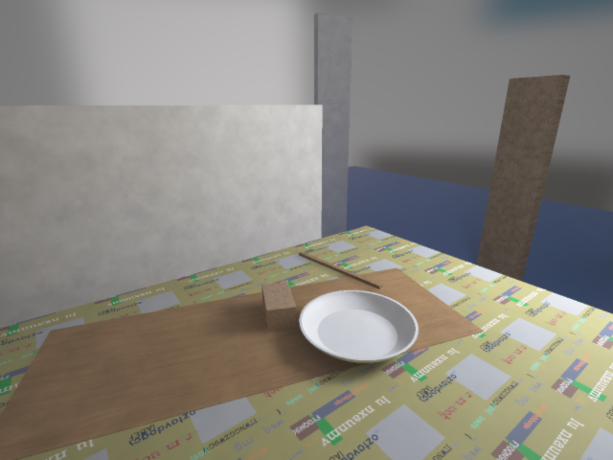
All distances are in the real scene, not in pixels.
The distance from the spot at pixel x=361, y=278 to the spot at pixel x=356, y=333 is 19 centimeters.
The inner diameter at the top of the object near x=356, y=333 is 18 centimeters.
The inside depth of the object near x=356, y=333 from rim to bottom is 2 centimeters.
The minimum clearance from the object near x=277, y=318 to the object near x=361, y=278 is 16 centimeters.
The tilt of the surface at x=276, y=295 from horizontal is 0 degrees.
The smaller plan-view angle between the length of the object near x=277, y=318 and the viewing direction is 12 degrees.
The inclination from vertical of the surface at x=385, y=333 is 90 degrees.
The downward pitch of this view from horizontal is 20 degrees.
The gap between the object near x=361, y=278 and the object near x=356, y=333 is 7 centimeters.
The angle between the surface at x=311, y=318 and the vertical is 53 degrees.
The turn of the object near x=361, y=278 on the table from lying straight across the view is 46 degrees.
